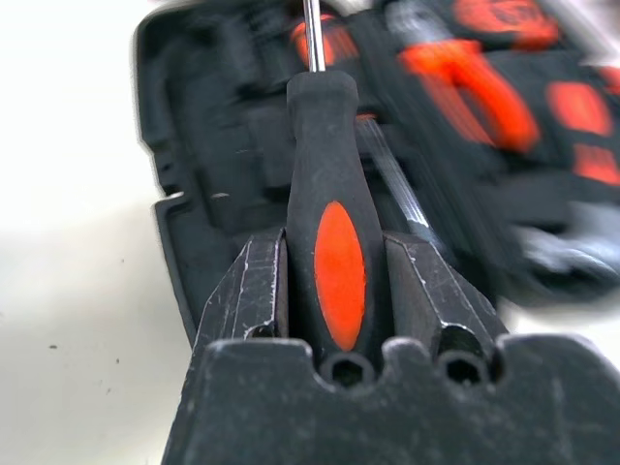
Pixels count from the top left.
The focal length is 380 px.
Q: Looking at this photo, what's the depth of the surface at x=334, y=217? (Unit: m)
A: 0.09 m, roughly.
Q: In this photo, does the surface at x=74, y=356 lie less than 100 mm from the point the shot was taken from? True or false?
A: False.
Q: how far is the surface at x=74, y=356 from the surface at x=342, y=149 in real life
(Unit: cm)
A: Roughly 16 cm.
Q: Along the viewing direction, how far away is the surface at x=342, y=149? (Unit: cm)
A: About 10 cm from the camera.
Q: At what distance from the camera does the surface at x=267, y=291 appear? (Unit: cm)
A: It's about 6 cm away.
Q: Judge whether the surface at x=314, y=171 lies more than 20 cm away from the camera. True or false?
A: False.
